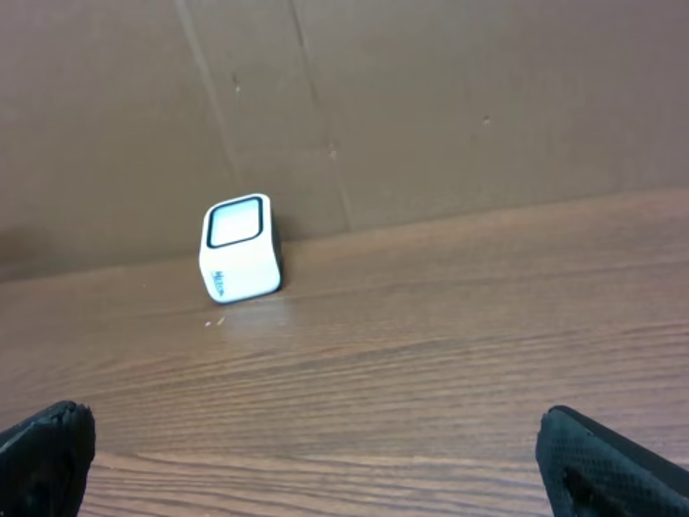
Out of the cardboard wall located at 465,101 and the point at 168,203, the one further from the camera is the point at 168,203.
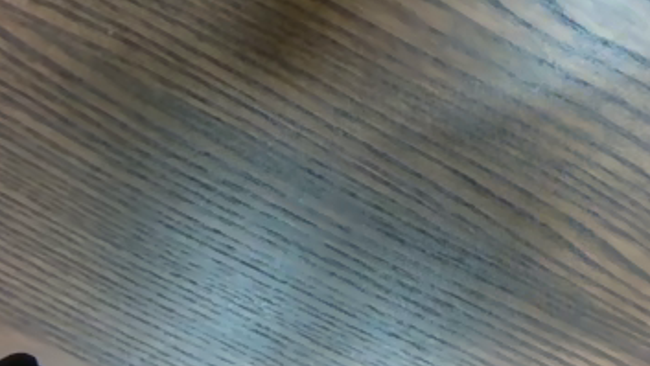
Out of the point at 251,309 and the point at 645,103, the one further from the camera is the point at 251,309.
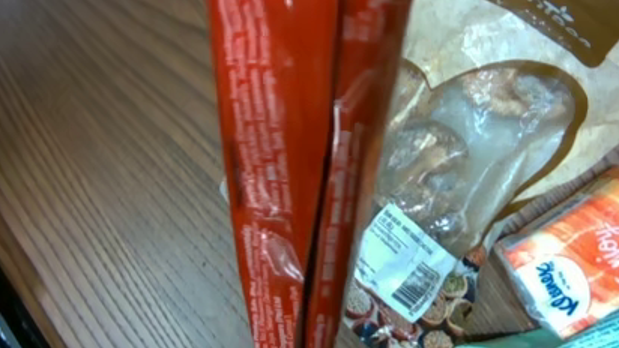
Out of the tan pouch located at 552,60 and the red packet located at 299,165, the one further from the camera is the tan pouch.
